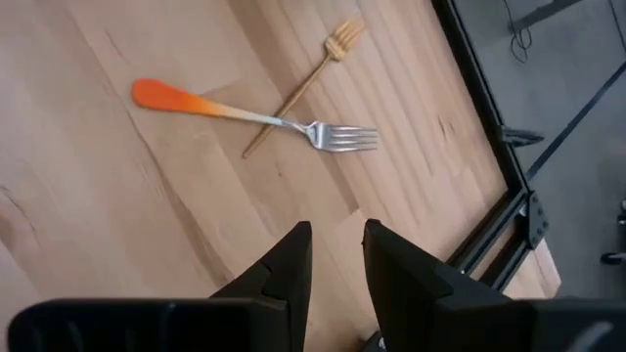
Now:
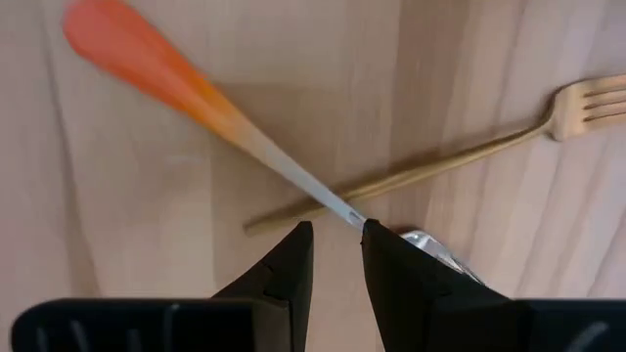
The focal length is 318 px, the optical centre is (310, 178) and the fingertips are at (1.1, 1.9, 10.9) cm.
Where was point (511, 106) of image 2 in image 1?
[312, 55]
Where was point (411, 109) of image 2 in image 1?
[276, 72]
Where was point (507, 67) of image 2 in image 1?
[299, 41]
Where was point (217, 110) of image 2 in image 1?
[205, 104]
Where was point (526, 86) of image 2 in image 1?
[312, 46]
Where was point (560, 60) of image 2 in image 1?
[316, 30]
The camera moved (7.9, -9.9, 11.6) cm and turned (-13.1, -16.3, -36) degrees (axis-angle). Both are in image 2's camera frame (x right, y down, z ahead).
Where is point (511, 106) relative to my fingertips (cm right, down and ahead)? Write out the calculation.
In image 1: (312, 55)
Lens distortion: small
Without the rotation = (312, 55) rotated by (13.1, 16.3, 36) degrees = (521, 14)
Disparity in y = 14 - 106 = -92 px
Pixels from centre = 14 - 178 = -164 px
Depth = (focal length · move down - pixels from centre · move ahead) / disparity = (318 · (-9.9) - (-164) · 11.6) / (-92) = (-3148.2 - (-1902.4)) / (-92) = -1245.8 / (-92) = 13.5 cm
Right of the camera = (x - centre x) · depth / focal length = (511 - 310) · 13.5 / 318 = 8.5 cm
Down from the camera = (y - centre y) · depth / focal length = (106 - 178) · 13.5 / 318 = -3.1 cm
Offset = (right, down, depth) - fingertips = (8.5, -3.1, 13.5) - (1.1, 1.9, 10.9) = (7.4, -5.0, 2.6) cm
Would the fingertips close on that exact spot? no
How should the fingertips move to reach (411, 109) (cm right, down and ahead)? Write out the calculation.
In image 1: (276, 72)
Lens distortion: small
Without the rotation = (276, 72) rotated by (13.1, 16.3, 36) degrees = (468, 11)
Disparity in y = 11 - 109 = -98 px
Pixels from centre = 11 - 178 = -167 px
Depth = (focal length · move down - pixels from centre · move ahead) / disparity = (318 · (-9.9) - (-167) · 11.6) / (-98) = (-3148.2 - (-1937.2)) / (-98) = -1211 / (-98) = 12.4 cm
Right of the camera = (x - centre x) · depth / focal length = (411 - 310) · 12.4 / 318 = 3.9 cm
Down from the camera = (y - centre y) · depth / focal length = (109 - 178) · 12.4 / 318 = -2.7 cm
Offset = (right, down, depth) - fingertips = (3.9, -2.7, 12.4) - (1.1, 1.9, 10.9) = (2.8, -4.6, 1.5) cm
Would the fingertips close on that exact spot? no
